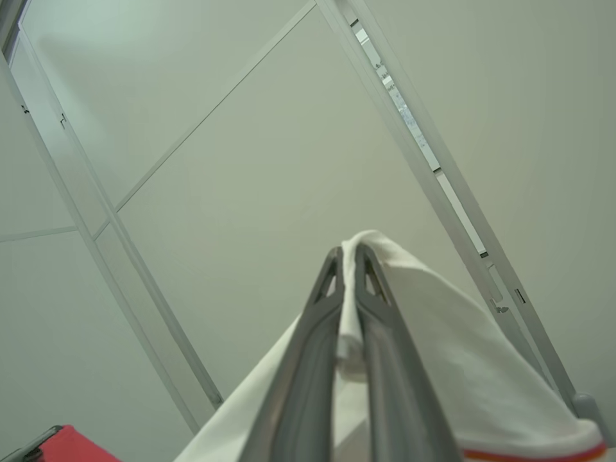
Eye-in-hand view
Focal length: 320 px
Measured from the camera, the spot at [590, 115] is 48.7 cm away.
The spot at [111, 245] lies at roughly 116.6 cm from the camera.
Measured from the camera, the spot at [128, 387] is 96.4 cm away.
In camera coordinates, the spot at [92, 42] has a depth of 107.7 cm.
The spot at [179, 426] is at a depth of 101.1 cm.
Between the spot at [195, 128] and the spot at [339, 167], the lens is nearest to the spot at [339, 167].
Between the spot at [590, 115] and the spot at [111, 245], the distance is 137.2 cm.
